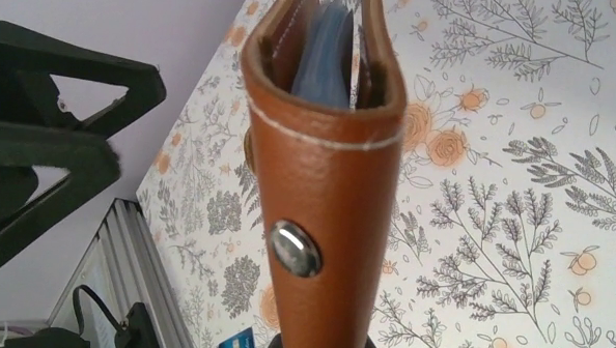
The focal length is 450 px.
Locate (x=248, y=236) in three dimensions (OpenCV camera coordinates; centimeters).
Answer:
(-6.1, 6.4, 45.4)

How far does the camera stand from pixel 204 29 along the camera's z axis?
62.1cm

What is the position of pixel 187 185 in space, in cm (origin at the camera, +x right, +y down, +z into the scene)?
(-15.4, 1.6, 57.0)

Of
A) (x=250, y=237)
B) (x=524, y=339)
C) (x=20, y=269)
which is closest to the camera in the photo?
(x=524, y=339)

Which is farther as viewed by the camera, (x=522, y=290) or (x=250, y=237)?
(x=250, y=237)

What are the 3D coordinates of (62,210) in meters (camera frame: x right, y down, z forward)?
(-0.083, 0.013, 0.152)

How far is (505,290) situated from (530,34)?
17.3cm

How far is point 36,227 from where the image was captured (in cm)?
15.4

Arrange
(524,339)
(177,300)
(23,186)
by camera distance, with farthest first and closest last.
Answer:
1. (177,300)
2. (524,339)
3. (23,186)

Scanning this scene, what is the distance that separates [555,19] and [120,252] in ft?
1.960

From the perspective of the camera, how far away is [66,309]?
28.66 inches

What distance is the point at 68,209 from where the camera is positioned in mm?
152

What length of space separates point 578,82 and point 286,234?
289mm

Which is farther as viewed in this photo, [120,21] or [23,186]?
[120,21]

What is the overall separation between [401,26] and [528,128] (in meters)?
0.155

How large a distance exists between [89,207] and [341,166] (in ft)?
2.445

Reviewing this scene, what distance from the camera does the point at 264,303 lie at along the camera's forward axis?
0.410 meters

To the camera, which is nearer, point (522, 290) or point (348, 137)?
point (348, 137)

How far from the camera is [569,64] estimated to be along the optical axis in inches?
10.93

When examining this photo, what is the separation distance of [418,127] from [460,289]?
0.127 m

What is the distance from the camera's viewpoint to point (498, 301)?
0.873 ft

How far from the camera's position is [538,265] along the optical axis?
0.256 metres

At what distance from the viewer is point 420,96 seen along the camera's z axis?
35.2cm
